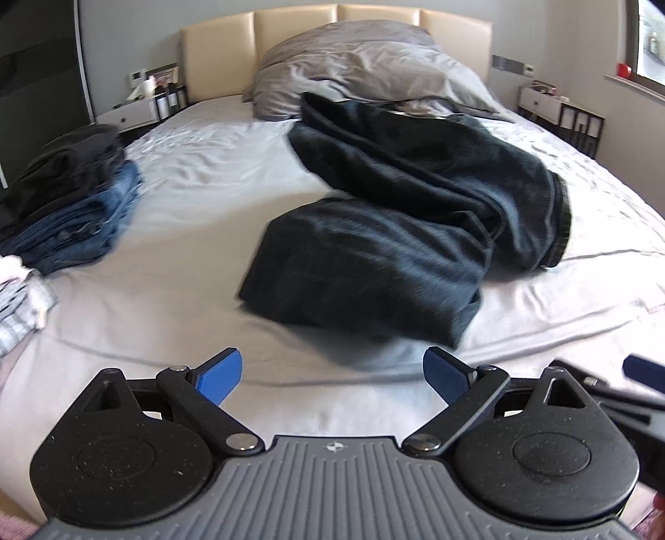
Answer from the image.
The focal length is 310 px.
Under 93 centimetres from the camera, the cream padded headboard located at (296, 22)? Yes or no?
No

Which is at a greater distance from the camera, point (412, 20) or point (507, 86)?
Point (507, 86) is the more distant one.

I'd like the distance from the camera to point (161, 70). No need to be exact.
140 centimetres.

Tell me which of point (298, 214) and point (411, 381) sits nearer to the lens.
Pretty sure it's point (411, 381).

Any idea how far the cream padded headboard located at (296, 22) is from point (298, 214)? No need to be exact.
Looks like 165 centimetres.

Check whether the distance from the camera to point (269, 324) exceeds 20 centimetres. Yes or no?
Yes

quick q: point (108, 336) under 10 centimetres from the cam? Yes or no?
No

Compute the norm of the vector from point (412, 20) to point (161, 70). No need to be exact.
It's about 153 centimetres.

